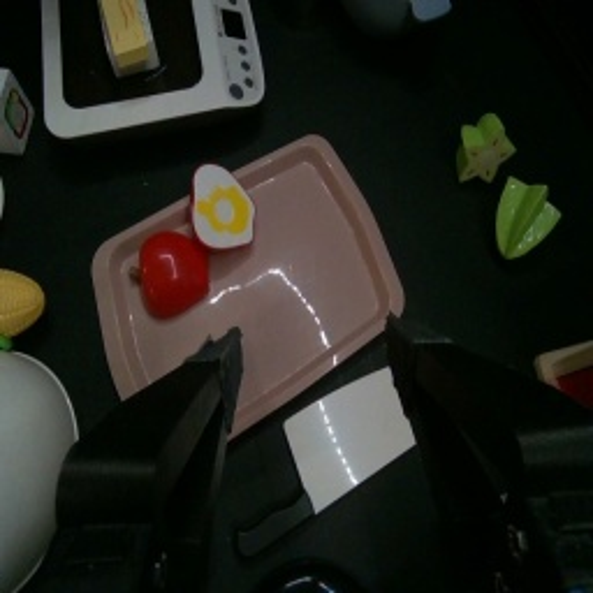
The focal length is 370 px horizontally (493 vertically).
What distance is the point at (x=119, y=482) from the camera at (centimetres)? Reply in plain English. I'd say 7.0 cm.
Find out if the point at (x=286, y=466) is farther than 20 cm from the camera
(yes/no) yes
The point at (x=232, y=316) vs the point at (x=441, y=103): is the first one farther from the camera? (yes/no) no
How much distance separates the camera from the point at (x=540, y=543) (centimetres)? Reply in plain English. Approximately 6.6 cm.
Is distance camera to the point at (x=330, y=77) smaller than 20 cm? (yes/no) no
